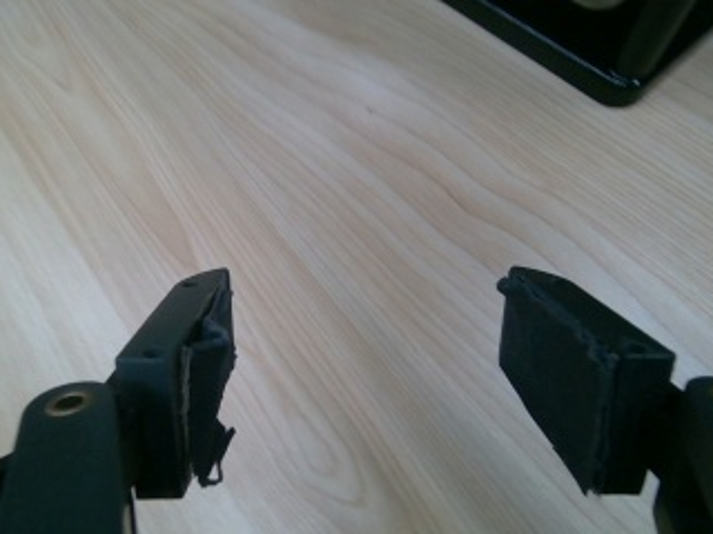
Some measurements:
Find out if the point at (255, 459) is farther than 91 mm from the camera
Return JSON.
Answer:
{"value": true}
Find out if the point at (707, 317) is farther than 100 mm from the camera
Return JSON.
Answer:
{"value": true}
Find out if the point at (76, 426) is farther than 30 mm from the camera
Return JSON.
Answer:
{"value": true}
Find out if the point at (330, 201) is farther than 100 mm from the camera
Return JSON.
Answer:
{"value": true}
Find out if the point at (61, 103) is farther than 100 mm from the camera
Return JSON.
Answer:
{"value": true}
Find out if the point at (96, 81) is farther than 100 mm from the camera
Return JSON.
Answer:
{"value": true}
